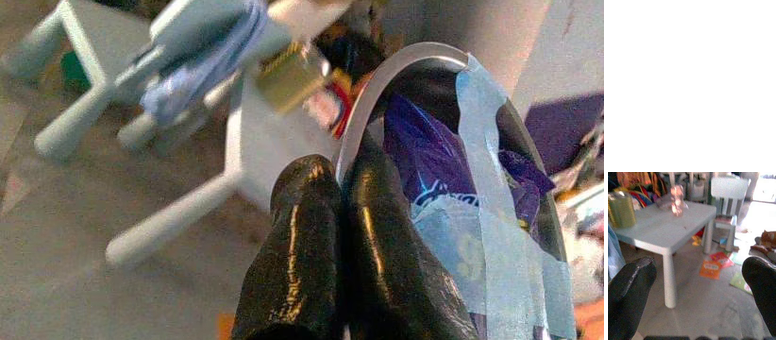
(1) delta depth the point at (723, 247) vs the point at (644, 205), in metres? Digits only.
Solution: 0.224
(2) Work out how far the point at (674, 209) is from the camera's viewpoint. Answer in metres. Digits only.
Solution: 0.924
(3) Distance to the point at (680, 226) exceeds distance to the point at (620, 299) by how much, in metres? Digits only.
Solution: 0.784
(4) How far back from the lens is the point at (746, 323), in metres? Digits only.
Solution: 0.827
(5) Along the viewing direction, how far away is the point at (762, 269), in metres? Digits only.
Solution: 0.083
